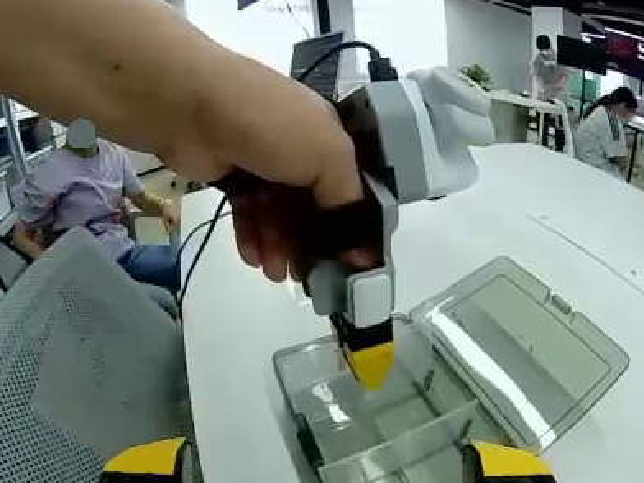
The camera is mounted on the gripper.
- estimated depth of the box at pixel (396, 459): 19.1 cm
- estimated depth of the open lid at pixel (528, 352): 22.7 cm
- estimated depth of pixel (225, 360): 31.4 cm
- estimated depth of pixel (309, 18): 367.4 cm
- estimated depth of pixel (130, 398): 23.8 cm
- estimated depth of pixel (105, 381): 22.5 cm
